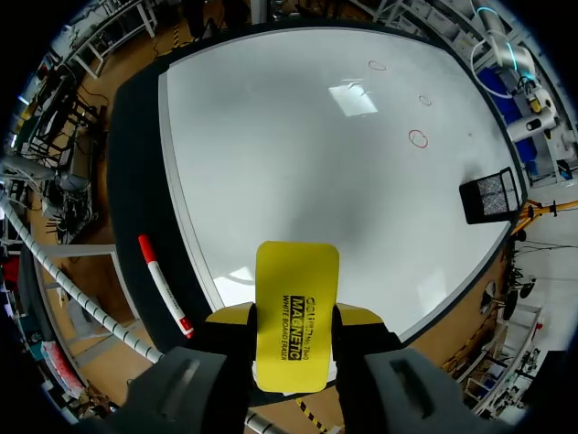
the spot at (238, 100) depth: 0.224 m
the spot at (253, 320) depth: 0.094 m
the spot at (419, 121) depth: 0.240 m
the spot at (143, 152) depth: 0.214 m
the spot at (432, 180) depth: 0.229 m
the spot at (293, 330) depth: 0.096 m
